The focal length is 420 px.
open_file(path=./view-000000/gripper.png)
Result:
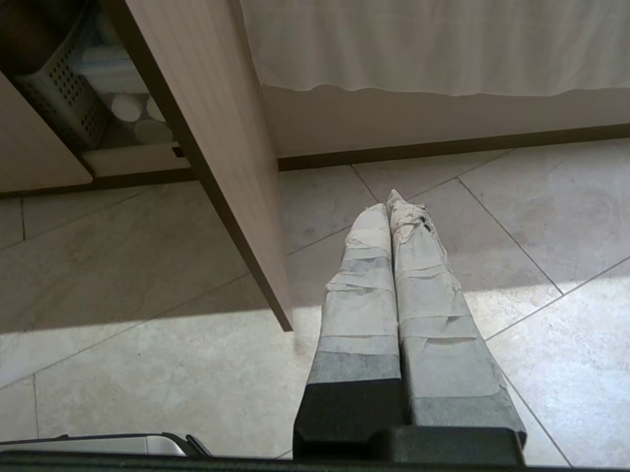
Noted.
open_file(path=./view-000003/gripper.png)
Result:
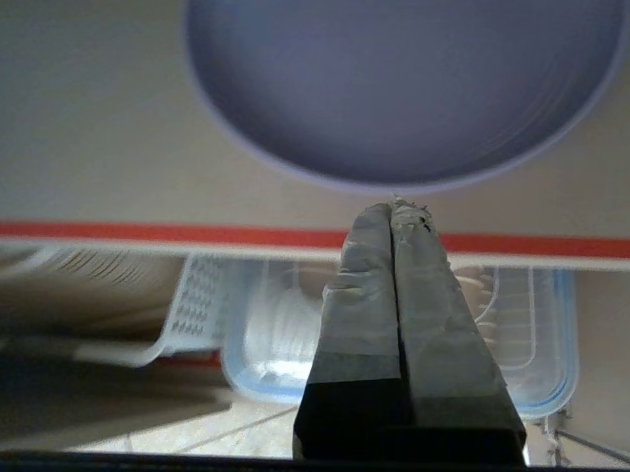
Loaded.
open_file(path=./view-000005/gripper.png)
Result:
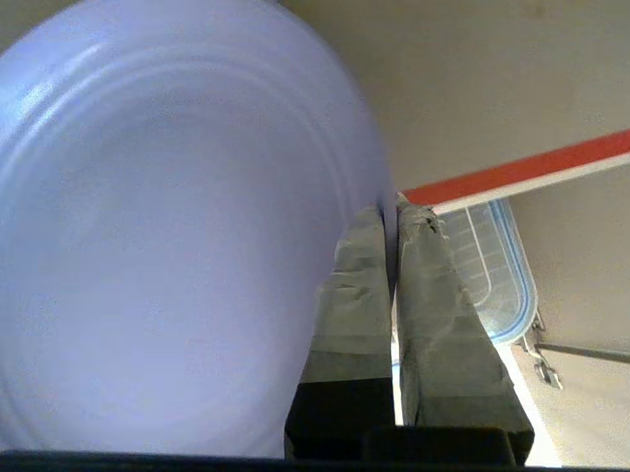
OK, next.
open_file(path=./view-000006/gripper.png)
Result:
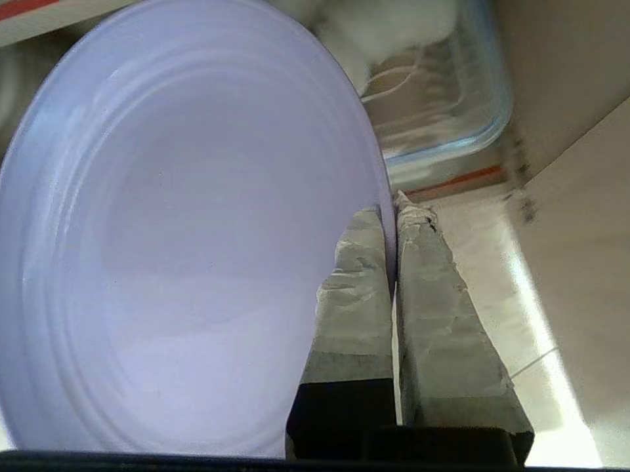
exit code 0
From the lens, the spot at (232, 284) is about 190 mm away.
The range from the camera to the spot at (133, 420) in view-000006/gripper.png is 198 mm.
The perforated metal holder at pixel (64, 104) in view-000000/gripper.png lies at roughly 933 mm from the camera.
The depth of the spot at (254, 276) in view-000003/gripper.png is 423 mm.
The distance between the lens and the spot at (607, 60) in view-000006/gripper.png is 224 mm.
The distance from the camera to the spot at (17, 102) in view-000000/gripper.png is 830 mm.
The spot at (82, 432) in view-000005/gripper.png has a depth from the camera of 181 mm.
